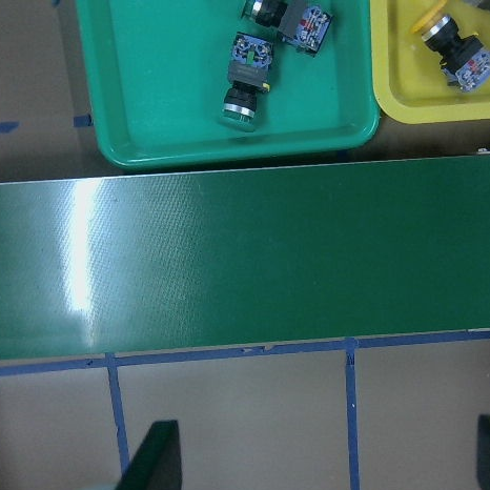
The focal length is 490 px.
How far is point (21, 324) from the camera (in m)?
0.415
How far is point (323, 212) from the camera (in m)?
0.403
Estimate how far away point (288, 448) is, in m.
0.520
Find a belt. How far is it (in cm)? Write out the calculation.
Location: (266, 263)
Endpoints: (271, 168), (282, 339)
Span in pixels = √((282 − 271)² + (339 − 168)²) = 171 px
True span ≈ 14.5 cm
Distance from the camera = focal length × true span ÷ span in pixels = 490 × 14.5 ÷ 171 = 41.5 cm
